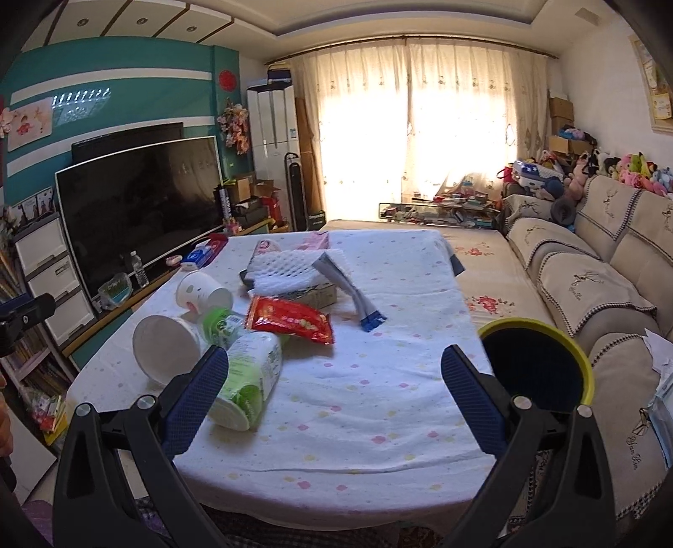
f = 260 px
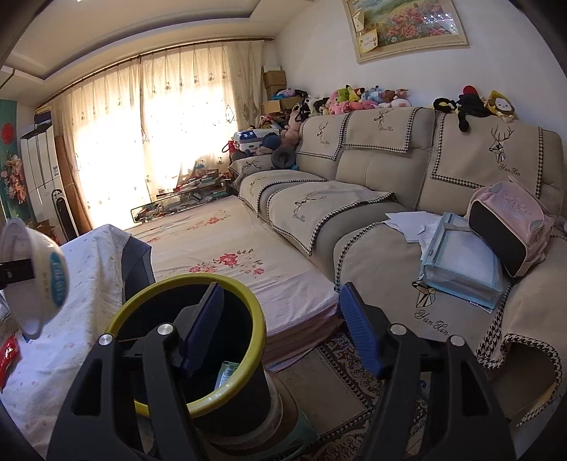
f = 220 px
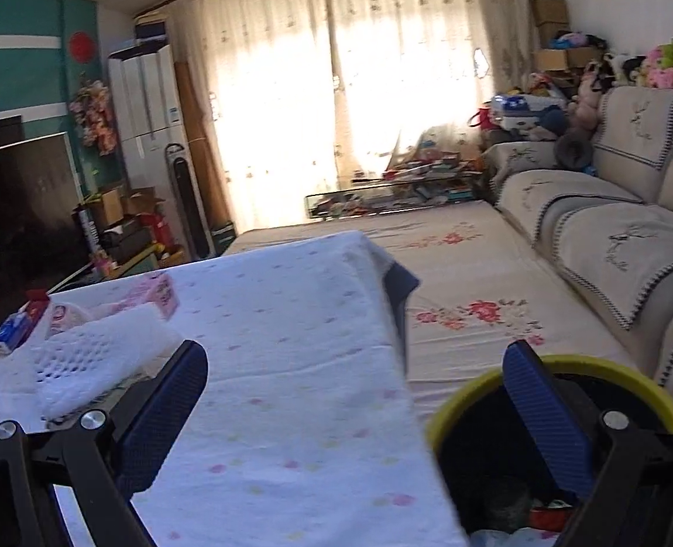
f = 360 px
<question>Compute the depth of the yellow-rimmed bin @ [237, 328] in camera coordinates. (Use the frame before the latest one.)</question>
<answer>0.30 m</answer>
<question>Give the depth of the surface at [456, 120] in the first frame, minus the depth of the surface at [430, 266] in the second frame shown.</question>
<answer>1.72 m</answer>
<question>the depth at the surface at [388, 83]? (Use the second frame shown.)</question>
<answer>1.19 m</answer>
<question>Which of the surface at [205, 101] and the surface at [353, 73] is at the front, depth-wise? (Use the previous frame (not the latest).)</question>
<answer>the surface at [353, 73]</answer>
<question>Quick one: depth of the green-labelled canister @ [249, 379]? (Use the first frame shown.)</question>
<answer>0.21 m</answer>
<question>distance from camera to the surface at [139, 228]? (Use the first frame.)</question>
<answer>1.42 m</answer>
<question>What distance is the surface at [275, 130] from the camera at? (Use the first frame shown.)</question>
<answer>2.42 m</answer>
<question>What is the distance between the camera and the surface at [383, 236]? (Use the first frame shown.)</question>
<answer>0.59 m</answer>
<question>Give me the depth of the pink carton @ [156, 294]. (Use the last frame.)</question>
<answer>0.39 m</answer>
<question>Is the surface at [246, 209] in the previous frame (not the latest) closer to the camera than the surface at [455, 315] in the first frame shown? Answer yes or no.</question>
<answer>no</answer>
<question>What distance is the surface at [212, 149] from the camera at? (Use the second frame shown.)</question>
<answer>2.59 m</answer>
